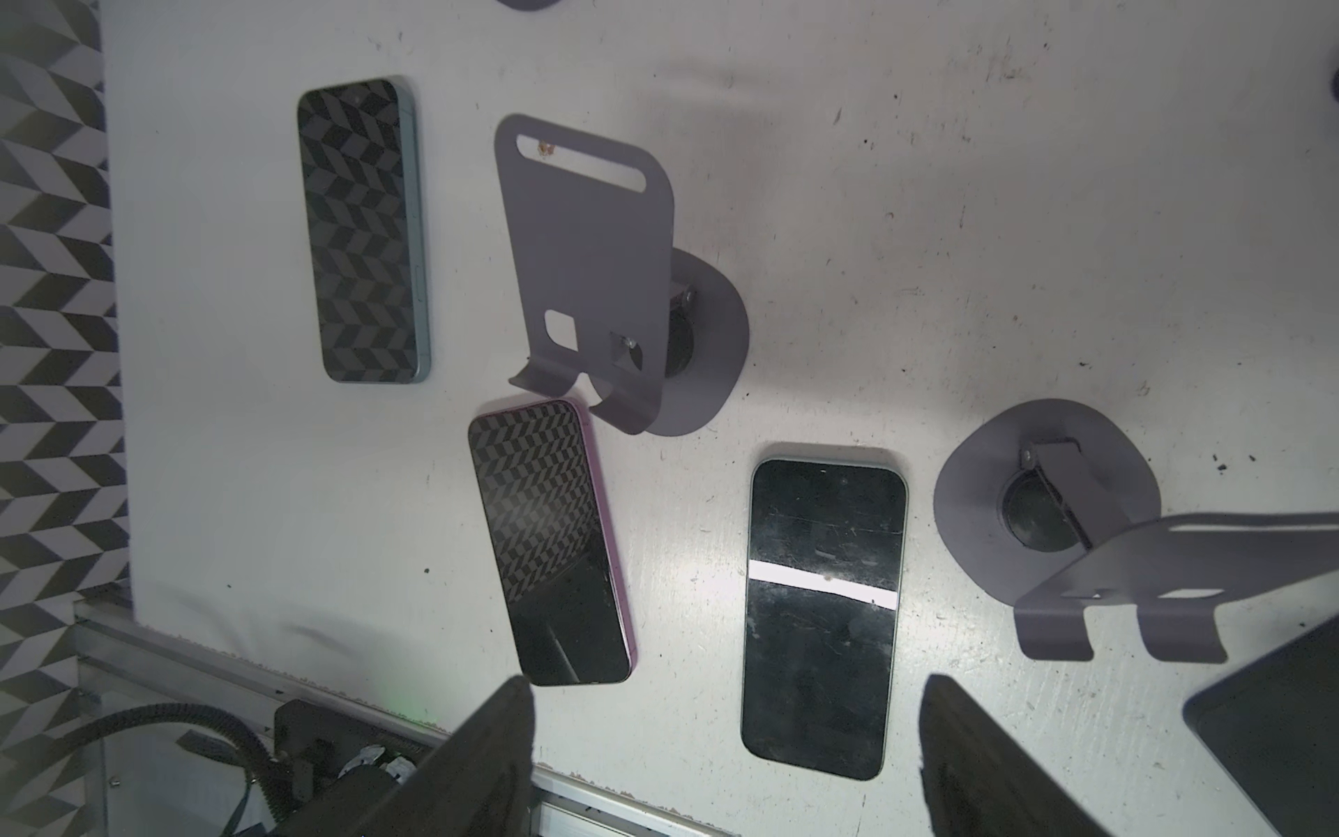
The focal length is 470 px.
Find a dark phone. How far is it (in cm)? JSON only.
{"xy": [527, 443], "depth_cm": 25.4}
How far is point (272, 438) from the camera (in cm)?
31.0
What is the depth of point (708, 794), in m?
0.256
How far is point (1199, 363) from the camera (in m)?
0.188
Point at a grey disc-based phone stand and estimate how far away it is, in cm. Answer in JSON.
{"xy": [653, 306], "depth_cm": 15.6}
